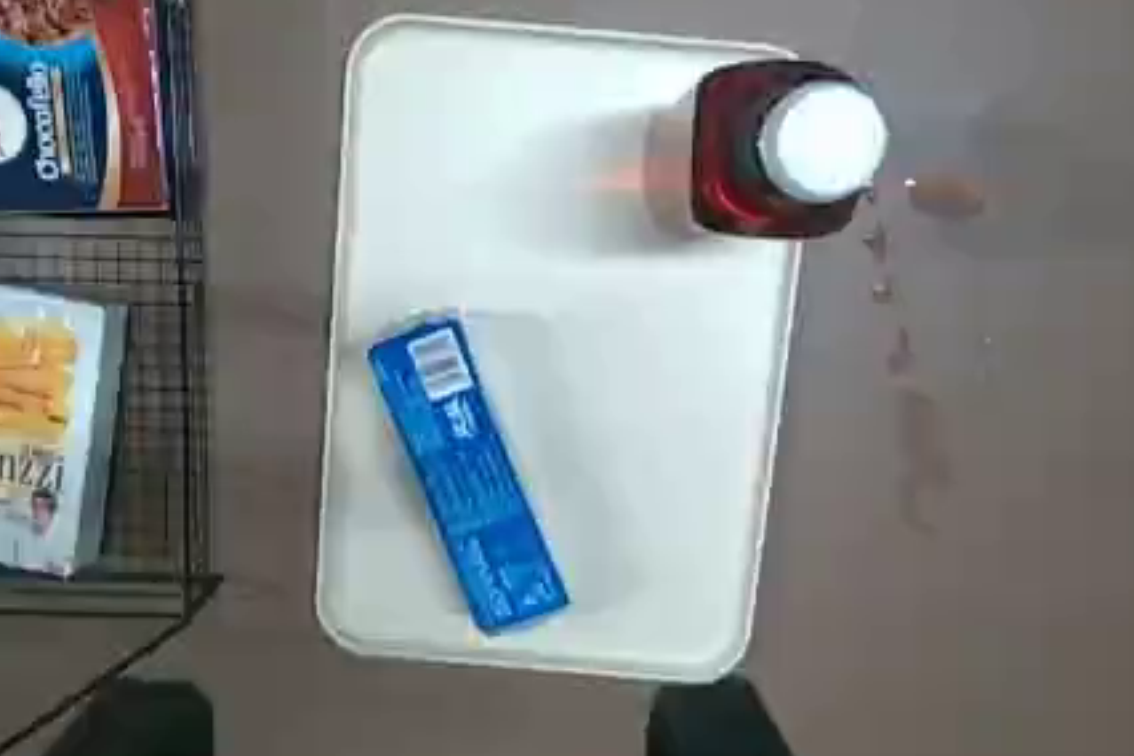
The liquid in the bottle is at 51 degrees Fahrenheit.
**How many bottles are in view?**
One

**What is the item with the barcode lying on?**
A white tray

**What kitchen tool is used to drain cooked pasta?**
A colander

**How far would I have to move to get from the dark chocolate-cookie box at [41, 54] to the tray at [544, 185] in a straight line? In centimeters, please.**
27.6 cm

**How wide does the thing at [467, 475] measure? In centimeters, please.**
5.2 cm

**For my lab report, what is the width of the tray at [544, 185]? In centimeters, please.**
26.7 cm

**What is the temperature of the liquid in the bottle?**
The liquid is at 51 degrees Fahrenheit.

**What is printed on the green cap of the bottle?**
The bottle's cap is white, not green, and no print can be made out on it.

